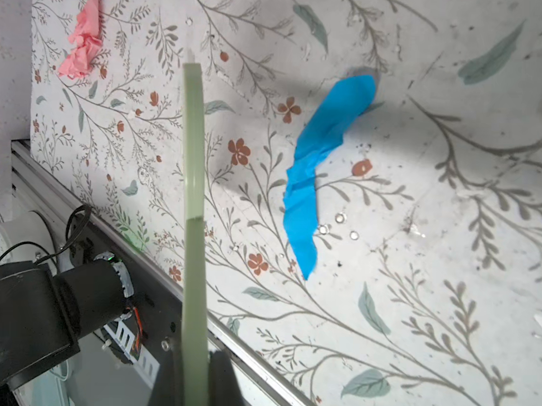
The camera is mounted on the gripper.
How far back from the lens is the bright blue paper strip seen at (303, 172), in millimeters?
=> ~210 millimeters
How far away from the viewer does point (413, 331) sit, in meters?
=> ~0.200 meters
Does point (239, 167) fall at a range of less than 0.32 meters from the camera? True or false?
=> true
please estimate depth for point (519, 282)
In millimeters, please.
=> ~174 millimeters
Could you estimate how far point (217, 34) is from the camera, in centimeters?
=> ~22.3 centimeters
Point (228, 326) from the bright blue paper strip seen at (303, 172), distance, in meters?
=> ~0.138 meters
